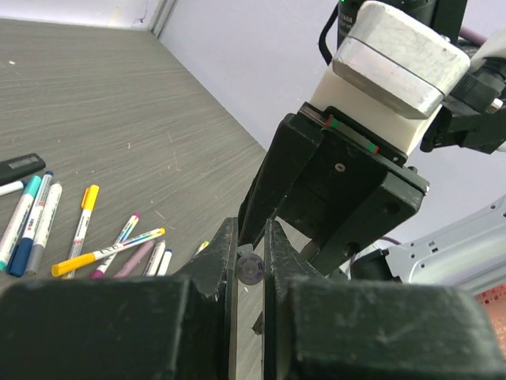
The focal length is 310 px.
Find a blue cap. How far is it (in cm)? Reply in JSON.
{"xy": [32, 188], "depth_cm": 36.1}
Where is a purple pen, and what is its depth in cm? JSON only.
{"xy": [146, 247], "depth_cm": 40.2}
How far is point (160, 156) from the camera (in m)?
0.536
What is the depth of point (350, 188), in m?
0.168
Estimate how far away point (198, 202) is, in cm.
52.1
